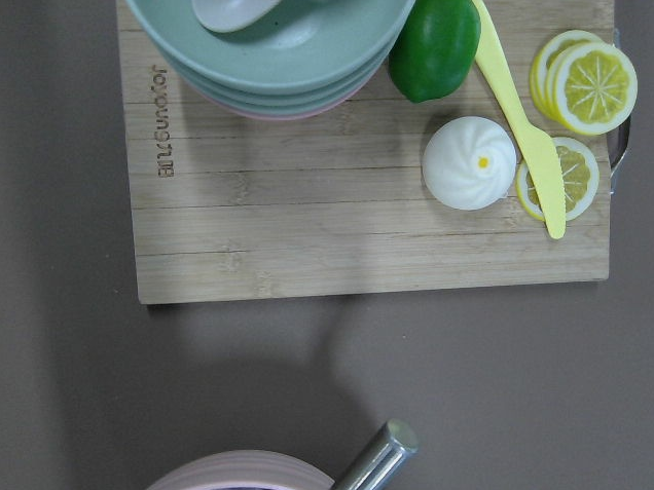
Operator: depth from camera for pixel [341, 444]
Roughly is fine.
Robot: 357 mm.
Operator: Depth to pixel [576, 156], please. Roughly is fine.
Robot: 324 mm.
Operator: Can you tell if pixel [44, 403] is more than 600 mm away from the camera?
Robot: No.
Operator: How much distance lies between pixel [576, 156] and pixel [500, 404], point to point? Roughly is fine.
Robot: 190 mm.
